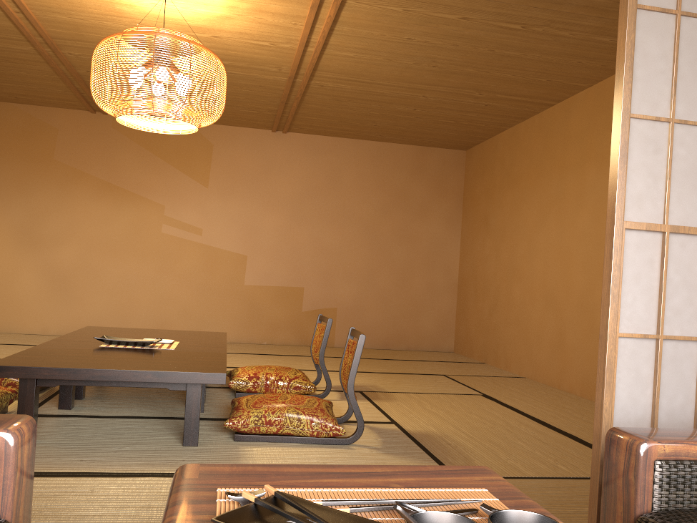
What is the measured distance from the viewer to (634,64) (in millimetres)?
3076

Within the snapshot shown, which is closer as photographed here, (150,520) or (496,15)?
(150,520)

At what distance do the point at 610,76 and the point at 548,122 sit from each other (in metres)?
0.96

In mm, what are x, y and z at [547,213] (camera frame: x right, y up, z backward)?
(1798, 432, -5753)

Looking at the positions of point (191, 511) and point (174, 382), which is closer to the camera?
point (191, 511)

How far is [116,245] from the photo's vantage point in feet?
23.3

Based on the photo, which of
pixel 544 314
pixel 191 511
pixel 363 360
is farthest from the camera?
pixel 363 360

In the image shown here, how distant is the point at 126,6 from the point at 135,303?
3767 mm

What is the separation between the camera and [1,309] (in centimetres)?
687

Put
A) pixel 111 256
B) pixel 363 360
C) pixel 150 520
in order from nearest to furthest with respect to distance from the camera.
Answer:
pixel 150 520 → pixel 363 360 → pixel 111 256

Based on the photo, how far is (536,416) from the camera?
408 centimetres

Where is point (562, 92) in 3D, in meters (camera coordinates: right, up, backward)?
(1.81, 1.42, -5.40)

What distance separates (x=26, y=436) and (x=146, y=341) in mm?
2545

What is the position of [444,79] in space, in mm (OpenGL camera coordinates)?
(788, 1492, -5256)

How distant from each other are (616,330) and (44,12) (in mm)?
4306

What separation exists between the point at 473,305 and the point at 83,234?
4461 mm

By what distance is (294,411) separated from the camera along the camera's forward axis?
308 cm

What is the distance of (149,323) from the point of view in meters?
7.15

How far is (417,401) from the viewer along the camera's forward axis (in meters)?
4.35

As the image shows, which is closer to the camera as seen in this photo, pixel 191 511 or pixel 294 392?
pixel 191 511

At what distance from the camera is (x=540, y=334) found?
5702mm

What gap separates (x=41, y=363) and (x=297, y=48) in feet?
9.68

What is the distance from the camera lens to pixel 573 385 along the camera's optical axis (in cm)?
511
